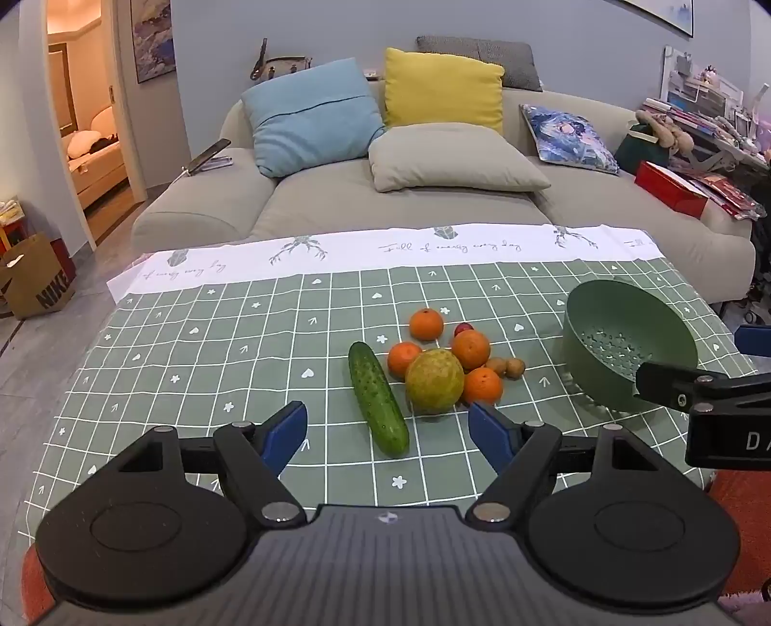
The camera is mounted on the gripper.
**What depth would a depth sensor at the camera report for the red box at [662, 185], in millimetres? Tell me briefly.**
About 887mm.

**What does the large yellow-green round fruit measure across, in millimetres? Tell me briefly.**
roughly 61mm

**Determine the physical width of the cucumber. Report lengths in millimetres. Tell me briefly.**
Something like 38mm.

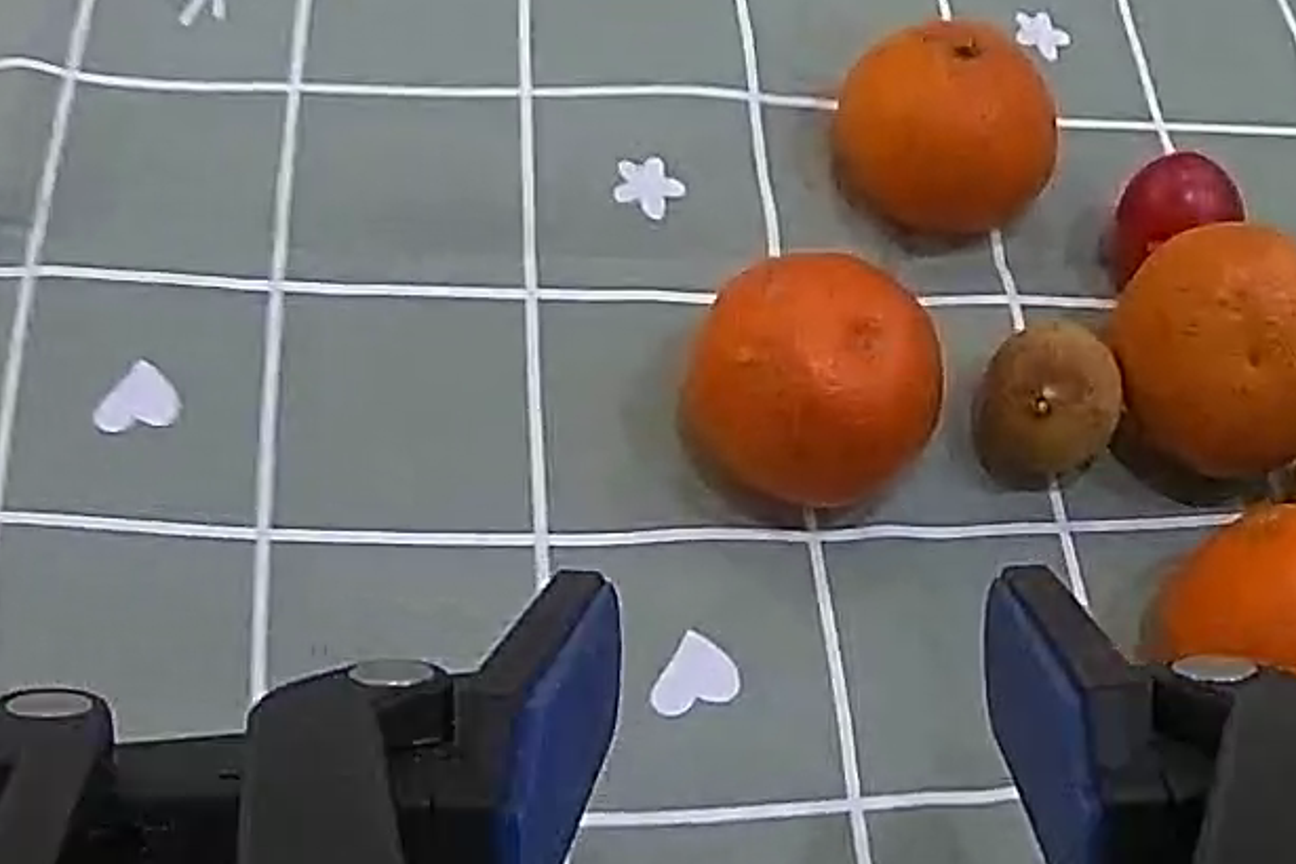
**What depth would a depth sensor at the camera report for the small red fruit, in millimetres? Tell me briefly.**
About 306mm.

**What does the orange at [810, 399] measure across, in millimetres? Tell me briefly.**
roughly 43mm

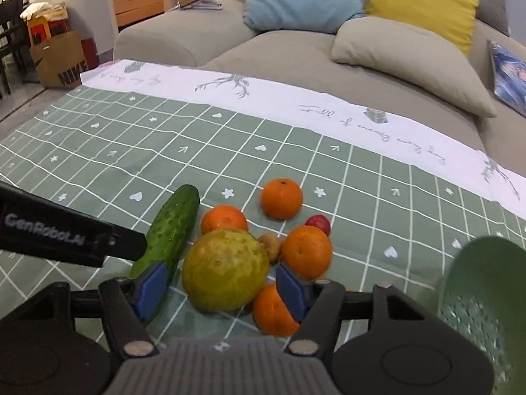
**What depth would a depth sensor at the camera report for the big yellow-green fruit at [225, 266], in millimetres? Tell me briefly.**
About 193mm.

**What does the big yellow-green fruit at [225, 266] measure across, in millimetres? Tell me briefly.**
roughly 65mm

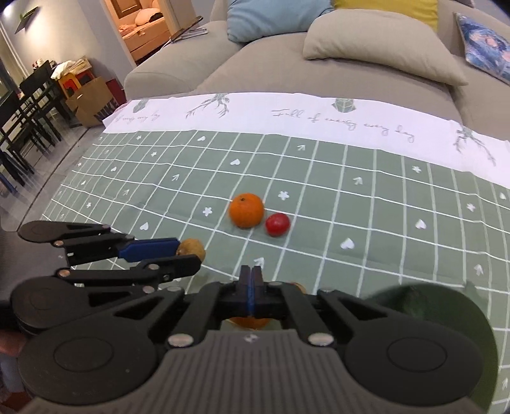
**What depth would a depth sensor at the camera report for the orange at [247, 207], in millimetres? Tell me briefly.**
About 286mm.

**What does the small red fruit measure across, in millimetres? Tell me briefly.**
roughly 30mm

